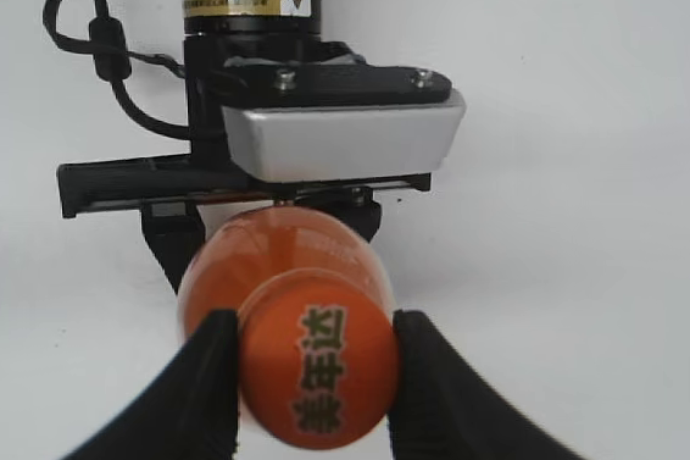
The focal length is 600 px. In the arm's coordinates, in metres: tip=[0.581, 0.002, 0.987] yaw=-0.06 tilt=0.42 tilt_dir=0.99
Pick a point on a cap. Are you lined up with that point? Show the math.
Cap: pixel (318, 375)
Spot straight below the gripper: (318, 361)
Gap right in the picture ≈ -0.004 m
Gap up in the picture ≈ 0.003 m
Picture right, in the arm's axes = (cos(yaw), sin(yaw)) = (cos(-0.06), sin(-0.06)) = (0.998, -0.060)
Picture up, in the arm's axes = (-sin(yaw), cos(yaw)) = (0.060, 0.998)
Move = gap right * picture right + gap up * picture up = -0.004 * (0.998, -0.060) + 0.003 * (0.060, 0.998) = (-0.004, 0.003) m
Target = tip + move = (0.581, 0.002) + (-0.004, 0.003) = (0.577, 0.005) m
Distance to move = sqrt((-0.004)^2 + 0.003^2) = 0.005 m
Lined up (within 0.02 m)? 0.005 < 0.02, so yes
